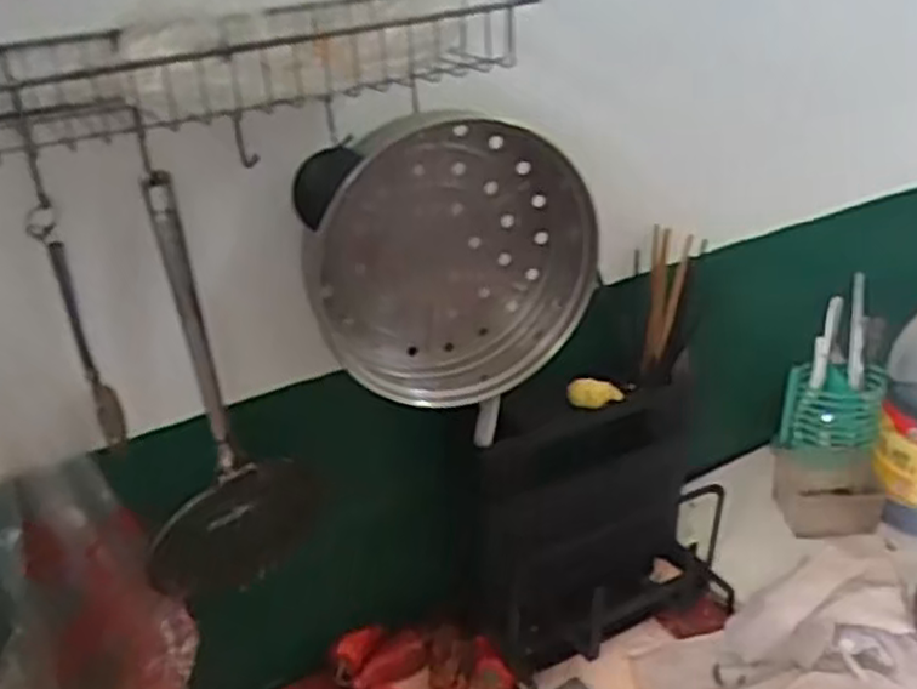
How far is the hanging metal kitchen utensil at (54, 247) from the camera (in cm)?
67.3
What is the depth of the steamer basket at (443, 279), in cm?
77.0
